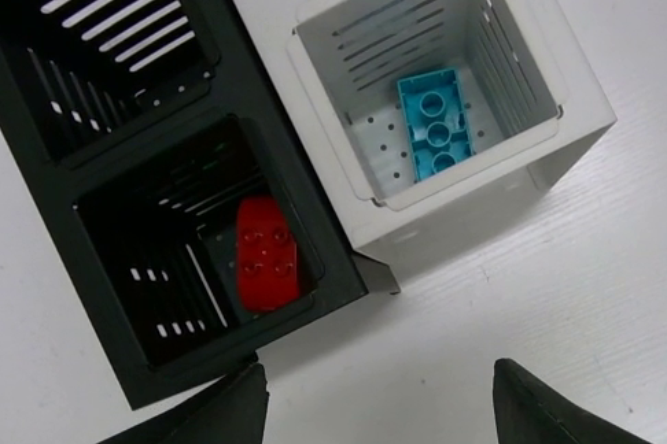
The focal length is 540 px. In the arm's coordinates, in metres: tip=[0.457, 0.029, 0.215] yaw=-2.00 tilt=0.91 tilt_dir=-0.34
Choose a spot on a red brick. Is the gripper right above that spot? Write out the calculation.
Red brick: pixel (265, 251)
Where the gripper would land: (425, 344)
Offset right in the image ≈ -0.077 m
Offset up in the image ≈ 0.050 m
Image right, in the arm's axes = (cos(yaw), sin(yaw)) = (cos(-2.00), sin(-2.00)) = (-0.416, -0.909)
Image up, in the arm's axes = (-sin(yaw), cos(yaw)) = (0.909, -0.416)
Move = offset right * image right + offset up * image up = -0.077 * (-0.416, -0.909) + 0.050 * (0.909, -0.416) = (0.077, 0.049) m
Goal = tip + move = (0.457, 0.029) + (0.077, 0.049) = (0.534, 0.078) m
Distance to move = sqrt(0.077^2 + 0.049^2) = 0.091 m
Lined up (within 0.02 m)? 0.091 >= 0.02, so no
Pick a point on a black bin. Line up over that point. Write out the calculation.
Black bin: pixel (100, 292)
Where the gripper would land: (425, 344)
Offset right in the image ≈ -0.120 m
Offset up in the image ≈ 0.027 m
Image right, in the arm's axes = (cos(yaw), sin(yaw)) = (cos(-2.00), sin(-2.00)) = (-0.416, -0.909)
Image up, in the arm's axes = (-sin(yaw), cos(yaw)) = (0.909, -0.416)
Move = offset right * image right + offset up * image up = -0.120 * (-0.416, -0.909) + 0.027 * (0.909, -0.416) = (0.074, 0.098) m
Goal = tip + move = (0.457, 0.029) + (0.074, 0.098) = (0.531, 0.127) m
Distance to move = sqrt(0.074^2 + 0.098^2) = 0.123 m
Lined up before moving (within 0.02 m)? 0.123 >= 0.02, so no
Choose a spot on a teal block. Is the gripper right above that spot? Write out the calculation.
Teal block: pixel (437, 122)
Where the gripper would land: (425, 344)
Offset right in the image ≈ 0.010 m
Offset up in the image ≈ 0.117 m
Image right, in the arm's axes = (cos(yaw), sin(yaw)) = (cos(-2.00), sin(-2.00)) = (-0.416, -0.909)
Image up, in the arm's axes = (-sin(yaw), cos(yaw)) = (0.909, -0.416)
Move = offset right * image right + offset up * image up = 0.010 * (-0.416, -0.909) + 0.117 * (0.909, -0.416) = (0.102, -0.058) m
Goal = tip + move = (0.457, 0.029) + (0.102, -0.058) = (0.559, -0.029) m
Distance to move = sqrt(0.102^2 + (-0.058)^2) = 0.117 m
Lined up (within 0.02 m)? 0.117 >= 0.02, so no
